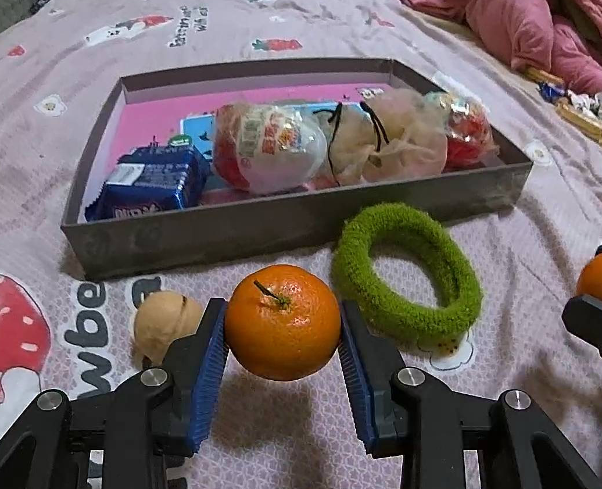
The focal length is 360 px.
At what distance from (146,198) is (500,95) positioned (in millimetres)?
469

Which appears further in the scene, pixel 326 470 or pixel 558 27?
pixel 558 27

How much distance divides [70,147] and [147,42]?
0.28 metres

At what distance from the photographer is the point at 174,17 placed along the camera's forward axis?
517 millimetres

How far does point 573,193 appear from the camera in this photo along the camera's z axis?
269 mm

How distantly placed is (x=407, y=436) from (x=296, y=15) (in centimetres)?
69.6

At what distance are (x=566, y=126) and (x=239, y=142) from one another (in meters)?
0.43

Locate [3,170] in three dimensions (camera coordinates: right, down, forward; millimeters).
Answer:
(-247, -56, 217)

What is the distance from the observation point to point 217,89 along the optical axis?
330 millimetres

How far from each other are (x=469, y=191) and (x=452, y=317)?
9.6 centimetres

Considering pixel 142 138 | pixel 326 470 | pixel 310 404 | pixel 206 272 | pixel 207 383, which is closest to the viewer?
pixel 207 383

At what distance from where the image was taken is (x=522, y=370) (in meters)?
0.15

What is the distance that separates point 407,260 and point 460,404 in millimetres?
124

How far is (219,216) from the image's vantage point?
0.549 feet

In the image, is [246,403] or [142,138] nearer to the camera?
[246,403]

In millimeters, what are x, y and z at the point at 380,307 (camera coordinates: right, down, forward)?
(36, 29, 160)

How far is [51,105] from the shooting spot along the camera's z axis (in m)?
0.28

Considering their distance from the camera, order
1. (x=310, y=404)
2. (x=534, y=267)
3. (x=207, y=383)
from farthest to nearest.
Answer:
(x=534, y=267) → (x=310, y=404) → (x=207, y=383)

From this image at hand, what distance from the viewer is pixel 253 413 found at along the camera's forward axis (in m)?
0.14

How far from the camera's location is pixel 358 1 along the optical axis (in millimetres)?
711

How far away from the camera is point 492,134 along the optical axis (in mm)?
255

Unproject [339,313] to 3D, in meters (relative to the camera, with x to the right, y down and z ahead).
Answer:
(0.012, 0.022, 0.114)

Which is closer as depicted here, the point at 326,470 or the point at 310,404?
the point at 326,470
